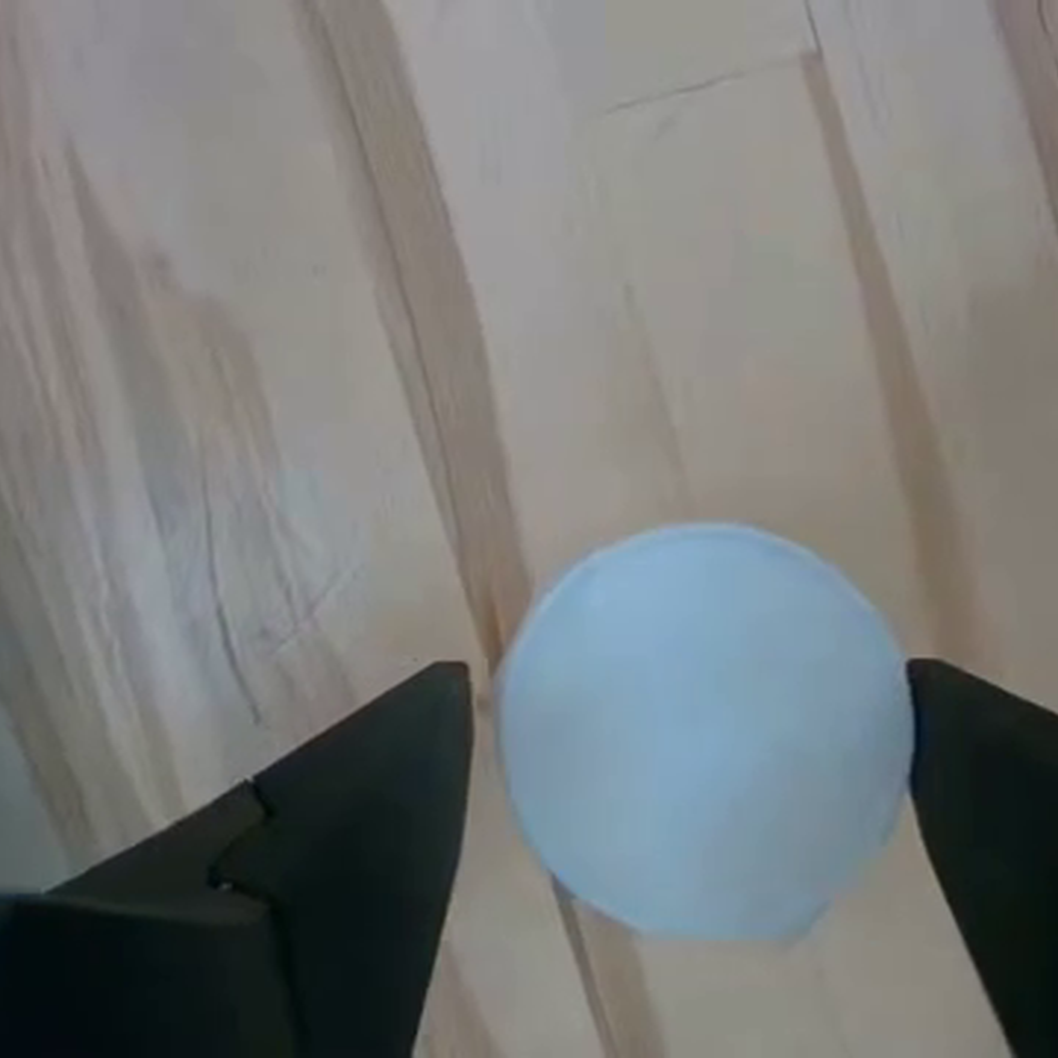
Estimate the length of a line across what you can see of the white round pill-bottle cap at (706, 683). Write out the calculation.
True size ≈ 4.6 cm
Endpoints: (706, 524), (706, 938)
Size in pixels = 938 - 524 = 414 px
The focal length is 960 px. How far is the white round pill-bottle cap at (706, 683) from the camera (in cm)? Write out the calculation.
Depth = focal length · true size / size in pixels = 960 · 4.6 / 414 = 10.7 cm
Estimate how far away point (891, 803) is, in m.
0.105
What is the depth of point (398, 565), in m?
0.172
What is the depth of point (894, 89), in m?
0.176
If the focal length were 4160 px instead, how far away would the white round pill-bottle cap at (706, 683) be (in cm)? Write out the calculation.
Depth = focal length · true size / size in pixels = 4160 · 4.6 / 414 = 46.2 cm
